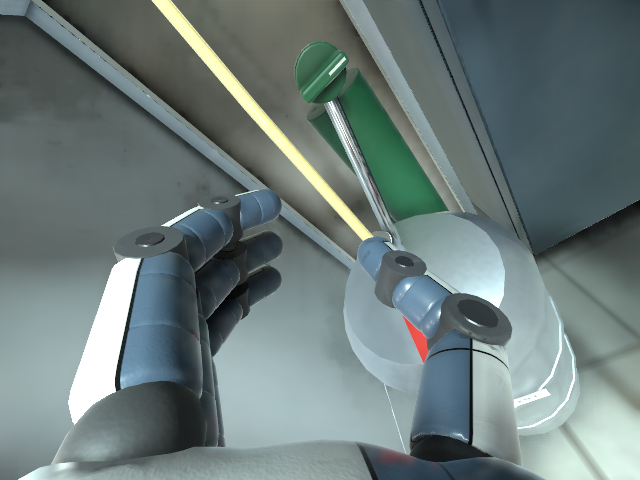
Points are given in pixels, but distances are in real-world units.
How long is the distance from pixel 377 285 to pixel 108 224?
260mm

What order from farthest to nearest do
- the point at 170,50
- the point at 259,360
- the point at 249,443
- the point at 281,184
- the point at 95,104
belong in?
the point at 281,184
the point at 170,50
the point at 95,104
the point at 259,360
the point at 249,443

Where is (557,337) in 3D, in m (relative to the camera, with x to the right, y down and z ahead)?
(0.277, 0.114, 0.294)

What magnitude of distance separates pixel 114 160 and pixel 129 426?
1.151ft

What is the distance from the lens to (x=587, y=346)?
0.494 m

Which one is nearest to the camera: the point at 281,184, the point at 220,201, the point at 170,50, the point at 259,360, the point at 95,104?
the point at 220,201

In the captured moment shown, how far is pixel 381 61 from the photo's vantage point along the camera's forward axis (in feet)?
1.269

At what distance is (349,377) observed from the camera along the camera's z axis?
0.393 m

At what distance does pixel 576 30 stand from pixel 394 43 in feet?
0.777

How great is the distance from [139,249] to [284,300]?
326 millimetres

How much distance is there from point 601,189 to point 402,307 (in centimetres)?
58.1

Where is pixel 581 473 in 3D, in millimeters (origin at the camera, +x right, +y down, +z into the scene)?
(438, 391, 422)

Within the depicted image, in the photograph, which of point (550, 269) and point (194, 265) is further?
point (550, 269)

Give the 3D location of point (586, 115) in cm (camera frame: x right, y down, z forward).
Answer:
(36.9, -17.2, 34.9)

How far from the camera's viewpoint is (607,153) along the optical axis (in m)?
0.394

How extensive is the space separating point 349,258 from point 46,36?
0.624 m

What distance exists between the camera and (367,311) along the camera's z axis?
32.7cm

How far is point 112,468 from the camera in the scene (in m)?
0.029

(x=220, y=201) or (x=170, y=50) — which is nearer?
(x=220, y=201)

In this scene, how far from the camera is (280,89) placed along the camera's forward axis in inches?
16.80

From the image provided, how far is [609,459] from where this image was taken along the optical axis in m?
0.412

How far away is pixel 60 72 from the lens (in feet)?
1.001

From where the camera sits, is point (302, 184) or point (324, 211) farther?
point (324, 211)
